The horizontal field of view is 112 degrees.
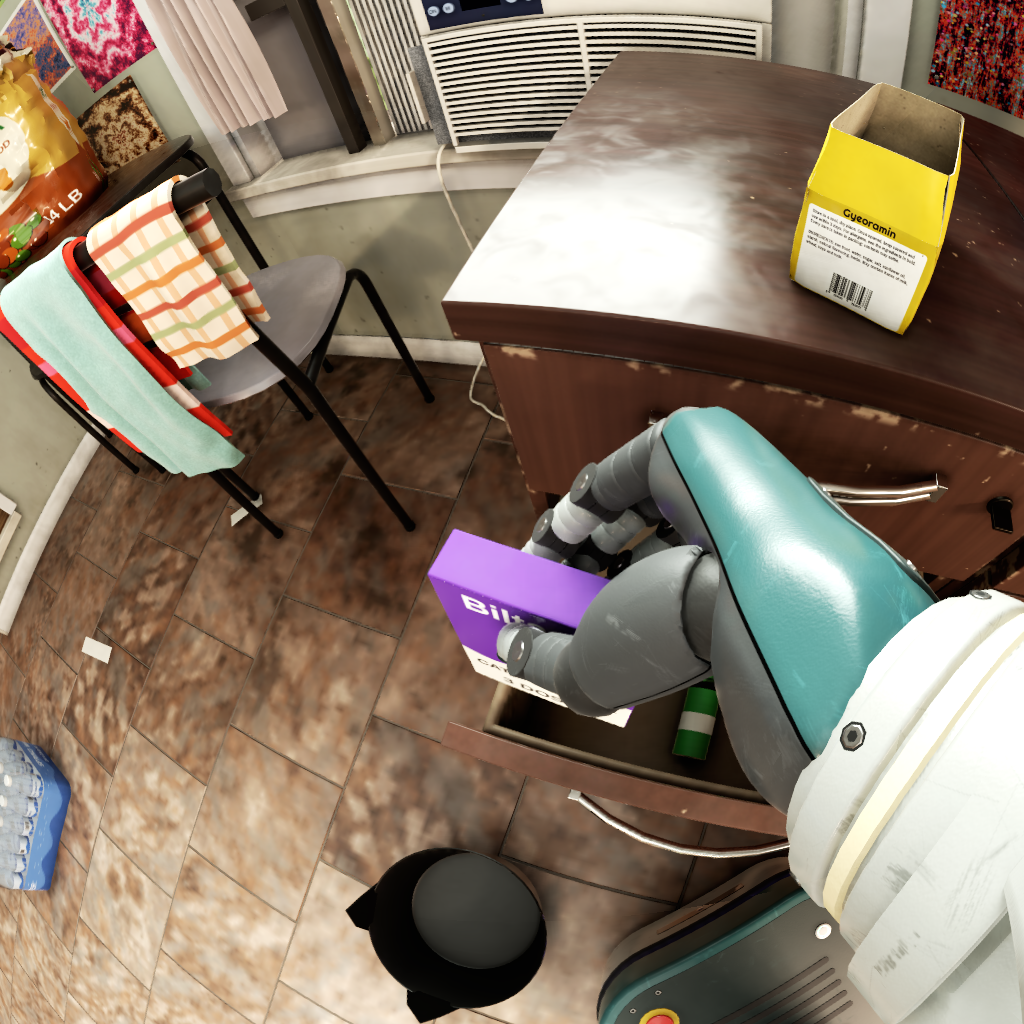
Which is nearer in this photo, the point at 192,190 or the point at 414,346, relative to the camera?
the point at 192,190

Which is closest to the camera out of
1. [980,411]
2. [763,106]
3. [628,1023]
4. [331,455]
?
[980,411]

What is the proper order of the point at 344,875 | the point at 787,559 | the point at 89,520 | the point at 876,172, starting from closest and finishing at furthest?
the point at 787,559
the point at 876,172
the point at 344,875
the point at 89,520

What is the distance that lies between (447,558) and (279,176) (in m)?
1.022

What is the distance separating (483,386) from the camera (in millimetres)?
1194

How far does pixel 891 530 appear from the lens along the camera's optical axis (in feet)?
0.892

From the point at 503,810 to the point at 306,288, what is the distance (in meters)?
0.925

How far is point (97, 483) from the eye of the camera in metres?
1.381

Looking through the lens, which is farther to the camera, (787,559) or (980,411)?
(980,411)

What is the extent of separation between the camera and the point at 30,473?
1230 millimetres

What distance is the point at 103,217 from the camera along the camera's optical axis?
548 millimetres

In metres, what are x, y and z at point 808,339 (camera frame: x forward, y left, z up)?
(0.187, -0.125, 0.073)

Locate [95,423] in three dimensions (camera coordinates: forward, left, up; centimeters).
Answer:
(140.2, 145.8, 31.0)

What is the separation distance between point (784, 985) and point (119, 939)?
4.490 ft

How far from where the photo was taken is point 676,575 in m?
0.096

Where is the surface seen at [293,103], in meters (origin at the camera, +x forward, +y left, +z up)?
(0.734, 0.426, 0.796)

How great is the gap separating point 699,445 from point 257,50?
0.934m

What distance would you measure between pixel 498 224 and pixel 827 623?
27.3cm

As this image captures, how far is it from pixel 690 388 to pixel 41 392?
195.8 centimetres

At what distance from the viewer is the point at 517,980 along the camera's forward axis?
54.7 centimetres

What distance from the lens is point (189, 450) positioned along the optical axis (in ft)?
2.274

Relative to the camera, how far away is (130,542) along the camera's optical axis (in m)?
1.213

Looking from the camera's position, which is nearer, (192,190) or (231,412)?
(192,190)
